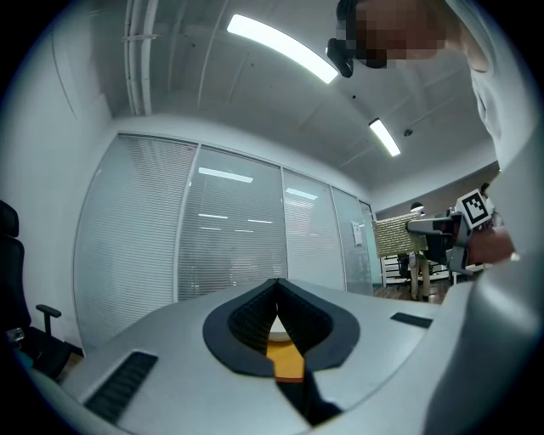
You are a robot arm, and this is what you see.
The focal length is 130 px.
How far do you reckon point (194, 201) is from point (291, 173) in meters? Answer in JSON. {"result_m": 1.36}
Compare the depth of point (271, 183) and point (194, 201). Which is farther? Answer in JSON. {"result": "point (271, 183)"}
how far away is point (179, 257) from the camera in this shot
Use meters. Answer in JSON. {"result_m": 0.90}
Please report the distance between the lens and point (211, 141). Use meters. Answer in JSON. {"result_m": 1.31}
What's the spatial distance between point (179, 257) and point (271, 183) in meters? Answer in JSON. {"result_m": 1.27}
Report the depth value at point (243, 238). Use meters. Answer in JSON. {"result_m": 1.23}
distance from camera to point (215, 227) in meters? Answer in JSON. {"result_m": 1.12}
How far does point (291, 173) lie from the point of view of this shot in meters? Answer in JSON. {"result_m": 1.85}
